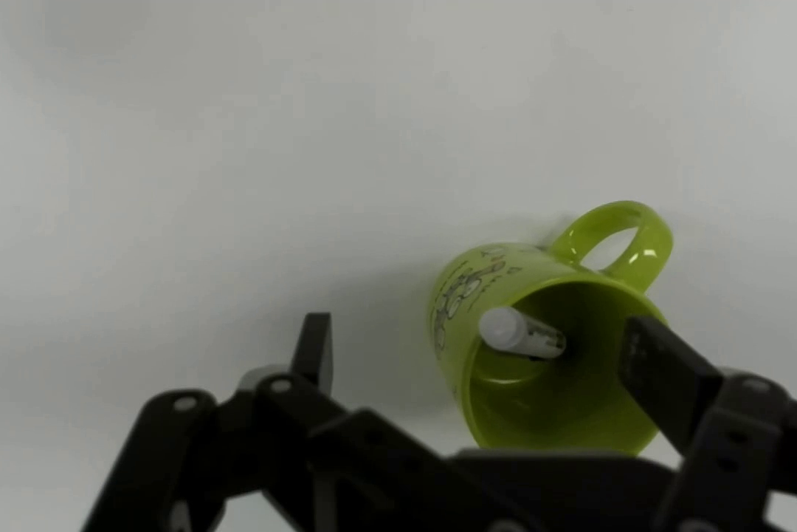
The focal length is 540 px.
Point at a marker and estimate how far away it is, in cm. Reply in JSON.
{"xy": [518, 335], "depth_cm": 17.9}
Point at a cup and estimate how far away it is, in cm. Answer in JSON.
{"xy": [554, 403], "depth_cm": 26.9}
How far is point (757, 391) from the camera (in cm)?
11.3
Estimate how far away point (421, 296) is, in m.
0.298
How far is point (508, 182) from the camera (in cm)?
28.8
